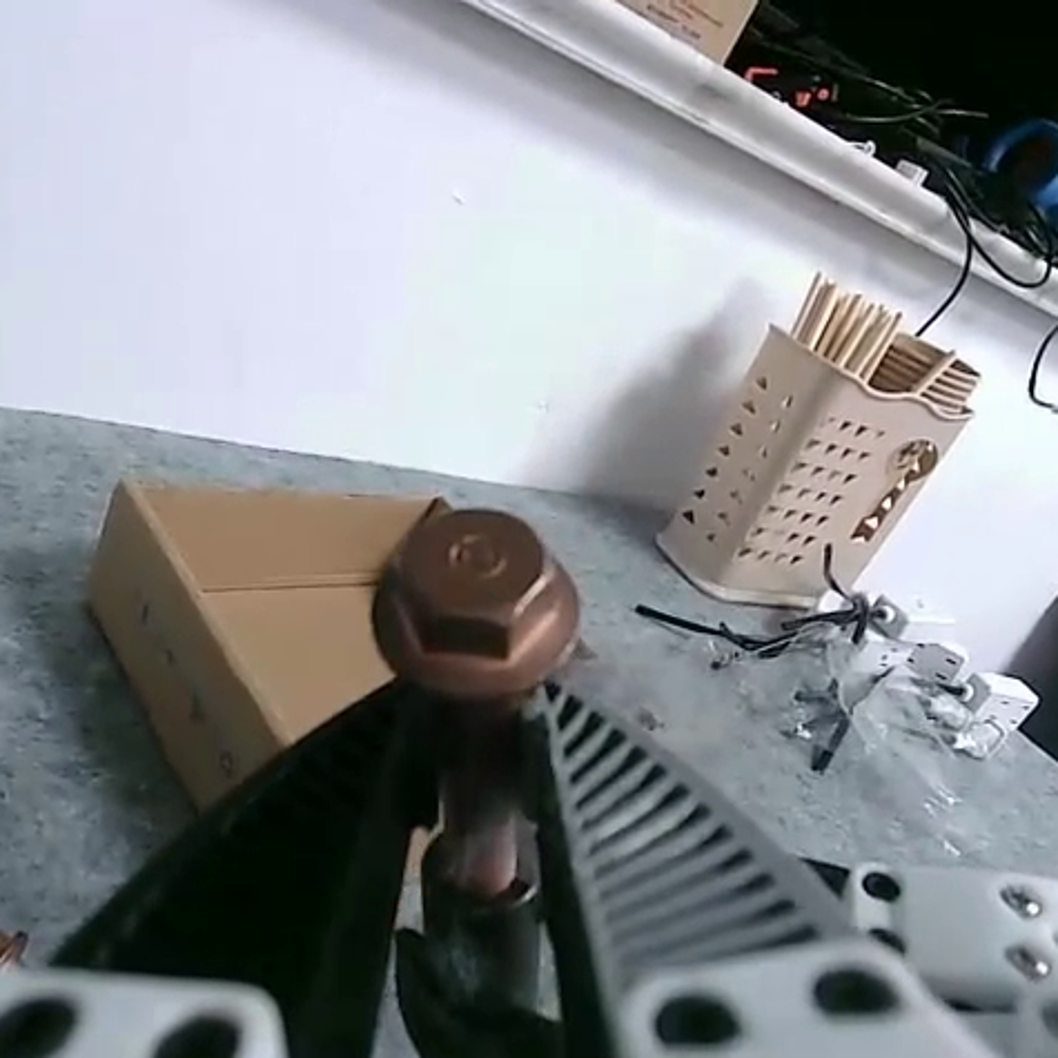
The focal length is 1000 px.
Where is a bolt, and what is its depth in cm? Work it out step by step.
Location: (473, 604)
Edge pixels: (446, 696), (511, 516)
Span in pixels = √((511 − 446)² + (696 − 516)²) = 191 px
Real span ≈ 2.2 cm
Distance = focal length × real span ÷ span in pixels = 1000 × 2.2 ÷ 191 = 11.5 cm
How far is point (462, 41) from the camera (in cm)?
45.8
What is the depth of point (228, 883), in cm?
9.2
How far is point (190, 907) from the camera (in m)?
0.09
